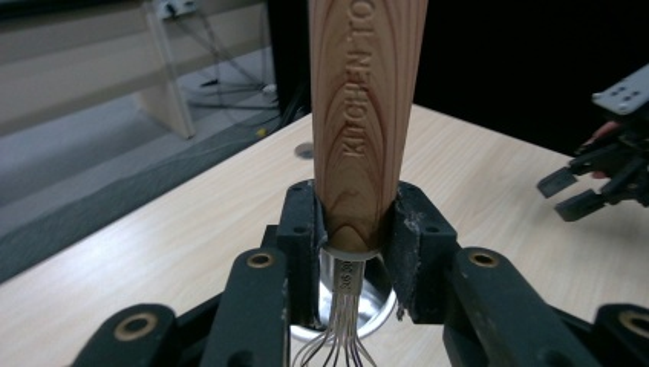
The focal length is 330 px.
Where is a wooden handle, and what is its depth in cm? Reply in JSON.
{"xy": [366, 31], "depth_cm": 7.1}
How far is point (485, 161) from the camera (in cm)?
52.3
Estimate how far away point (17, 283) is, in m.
0.36
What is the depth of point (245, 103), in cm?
208.9
